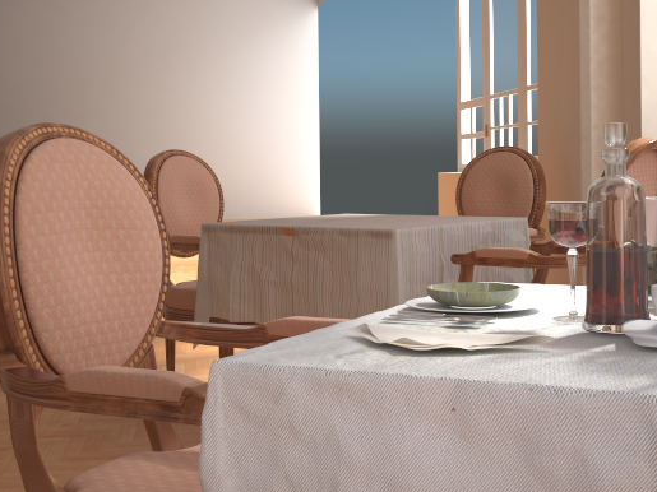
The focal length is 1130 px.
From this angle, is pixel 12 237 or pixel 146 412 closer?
pixel 146 412

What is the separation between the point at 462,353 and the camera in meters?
1.10

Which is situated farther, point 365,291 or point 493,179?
point 493,179

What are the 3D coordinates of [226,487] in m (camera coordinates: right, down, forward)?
(-0.10, 0.23, 1.08)

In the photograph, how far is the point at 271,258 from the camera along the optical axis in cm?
352

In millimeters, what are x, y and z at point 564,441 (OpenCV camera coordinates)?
(192, 159, 932)

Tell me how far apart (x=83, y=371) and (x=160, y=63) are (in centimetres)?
1726

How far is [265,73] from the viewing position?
18.4m

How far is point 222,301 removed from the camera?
3.65 meters

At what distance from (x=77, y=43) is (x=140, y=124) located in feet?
5.36

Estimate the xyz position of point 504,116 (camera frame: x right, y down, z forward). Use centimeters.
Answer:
(112, -82, 714)

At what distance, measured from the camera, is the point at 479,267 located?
3575mm

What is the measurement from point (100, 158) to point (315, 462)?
0.82 meters

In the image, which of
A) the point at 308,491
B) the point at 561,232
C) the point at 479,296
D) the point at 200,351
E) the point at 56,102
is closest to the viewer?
the point at 308,491

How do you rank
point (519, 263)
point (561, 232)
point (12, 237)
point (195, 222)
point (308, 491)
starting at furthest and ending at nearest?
point (195, 222) → point (519, 263) → point (12, 237) → point (561, 232) → point (308, 491)

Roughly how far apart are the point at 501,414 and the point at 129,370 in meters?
0.54

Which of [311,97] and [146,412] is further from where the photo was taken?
[311,97]

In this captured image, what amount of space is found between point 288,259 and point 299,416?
95.7 inches

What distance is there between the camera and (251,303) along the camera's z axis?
3.58 metres

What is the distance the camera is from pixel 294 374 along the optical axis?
105cm

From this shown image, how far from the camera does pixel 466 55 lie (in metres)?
8.09

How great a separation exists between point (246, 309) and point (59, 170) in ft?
6.54

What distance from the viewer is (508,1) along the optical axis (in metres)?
6.97
